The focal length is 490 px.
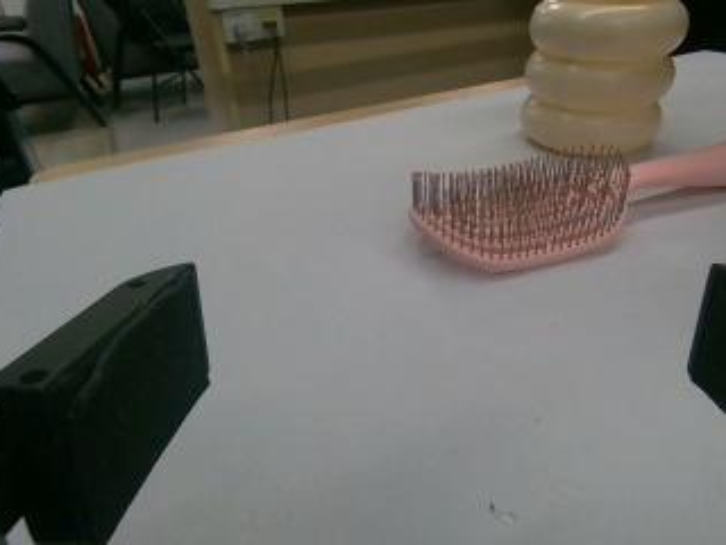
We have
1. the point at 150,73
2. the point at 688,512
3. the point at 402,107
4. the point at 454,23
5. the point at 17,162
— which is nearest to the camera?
the point at 688,512

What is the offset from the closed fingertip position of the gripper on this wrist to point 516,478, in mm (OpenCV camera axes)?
(31, 63, 41)

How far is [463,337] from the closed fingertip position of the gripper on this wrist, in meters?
0.10

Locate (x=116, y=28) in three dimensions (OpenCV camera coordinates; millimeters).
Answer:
(-1450, -1443, 2991)

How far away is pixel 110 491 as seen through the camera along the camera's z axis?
0.07m

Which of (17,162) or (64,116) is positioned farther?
(64,116)

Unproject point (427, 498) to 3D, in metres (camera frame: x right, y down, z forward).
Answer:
(0.020, 0.069, 0.149)

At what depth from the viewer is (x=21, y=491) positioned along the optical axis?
0.06 m

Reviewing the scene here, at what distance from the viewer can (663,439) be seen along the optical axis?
158mm

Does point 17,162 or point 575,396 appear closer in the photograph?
point 575,396

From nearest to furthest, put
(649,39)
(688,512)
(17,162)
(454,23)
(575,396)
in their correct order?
(688,512) < (575,396) < (649,39) < (17,162) < (454,23)

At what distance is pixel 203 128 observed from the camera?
2.81 meters

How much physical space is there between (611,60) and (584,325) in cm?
20.2

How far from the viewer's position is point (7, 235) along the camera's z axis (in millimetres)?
324

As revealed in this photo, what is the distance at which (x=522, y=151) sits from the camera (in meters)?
0.38

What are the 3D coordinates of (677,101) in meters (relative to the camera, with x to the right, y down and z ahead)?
(0.307, -0.167, 0.458)

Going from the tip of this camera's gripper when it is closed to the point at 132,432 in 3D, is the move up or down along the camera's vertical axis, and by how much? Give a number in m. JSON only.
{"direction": "down", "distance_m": 0.020}

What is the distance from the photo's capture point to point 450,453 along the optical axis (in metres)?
0.16

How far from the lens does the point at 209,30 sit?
4.905 feet

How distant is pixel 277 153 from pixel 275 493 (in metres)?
0.31

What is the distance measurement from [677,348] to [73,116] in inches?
146.81

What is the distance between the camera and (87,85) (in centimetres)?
311.1

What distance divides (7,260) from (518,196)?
29.3 centimetres

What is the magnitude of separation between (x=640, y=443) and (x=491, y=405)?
50 millimetres

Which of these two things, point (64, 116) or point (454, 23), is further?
point (64, 116)

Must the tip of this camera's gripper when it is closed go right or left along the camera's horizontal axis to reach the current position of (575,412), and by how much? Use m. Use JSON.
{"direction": "right", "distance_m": 0.059}

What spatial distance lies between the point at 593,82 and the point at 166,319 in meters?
0.33
